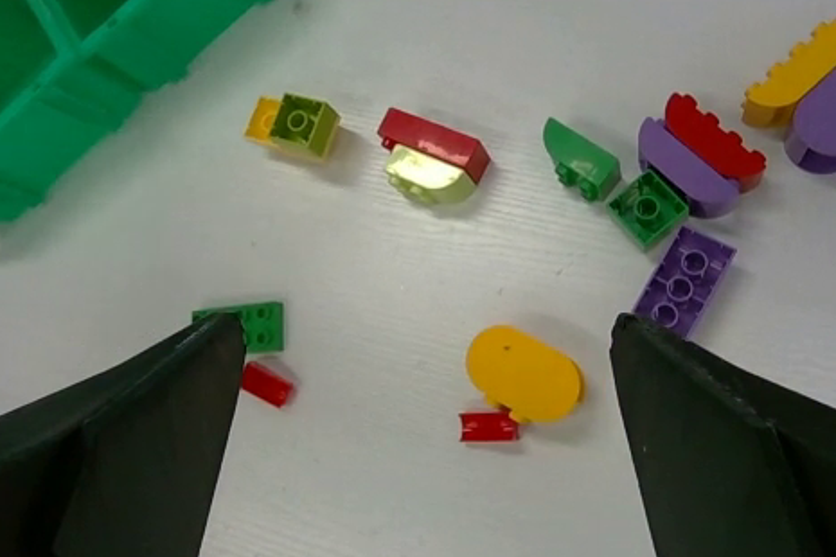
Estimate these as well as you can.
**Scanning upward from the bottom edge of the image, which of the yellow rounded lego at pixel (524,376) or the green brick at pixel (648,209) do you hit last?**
the green brick

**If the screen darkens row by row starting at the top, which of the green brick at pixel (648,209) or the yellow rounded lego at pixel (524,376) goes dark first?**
the green brick

